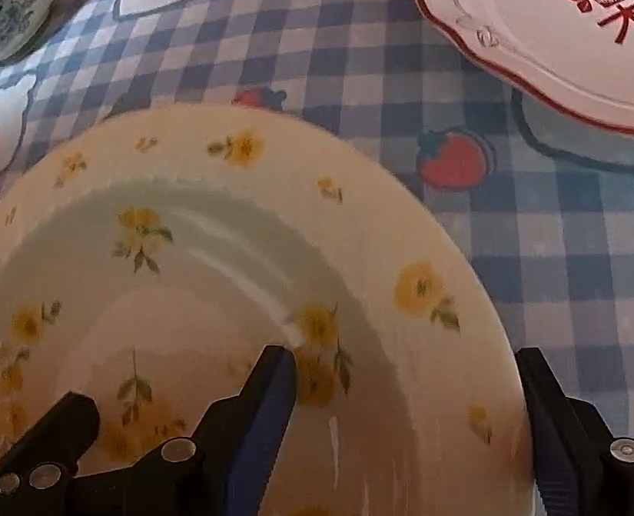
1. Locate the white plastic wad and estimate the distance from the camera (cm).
Not in view.
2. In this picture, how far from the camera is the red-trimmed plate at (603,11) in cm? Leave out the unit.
14.3
